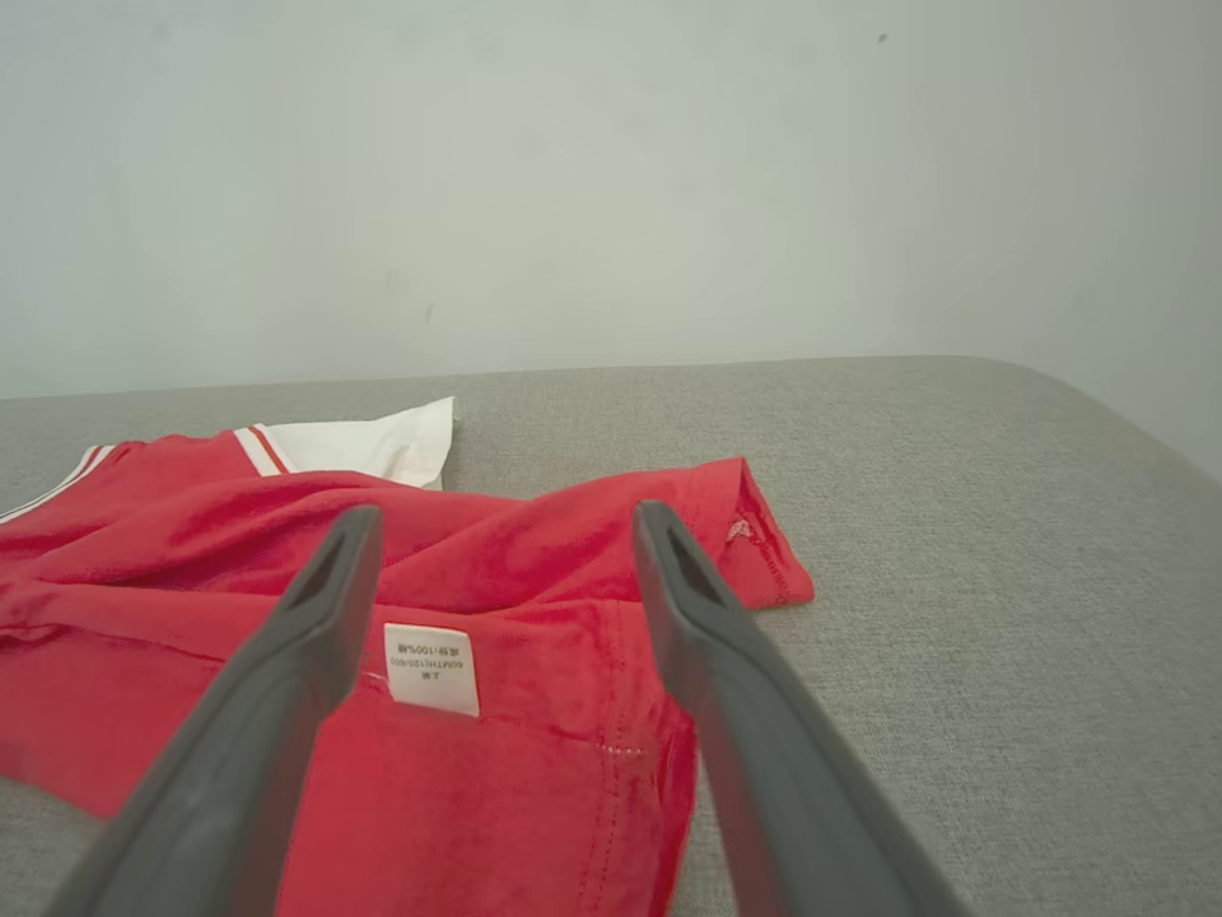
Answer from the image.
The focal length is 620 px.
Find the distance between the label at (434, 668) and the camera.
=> 7.2 in
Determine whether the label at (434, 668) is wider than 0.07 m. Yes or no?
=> no
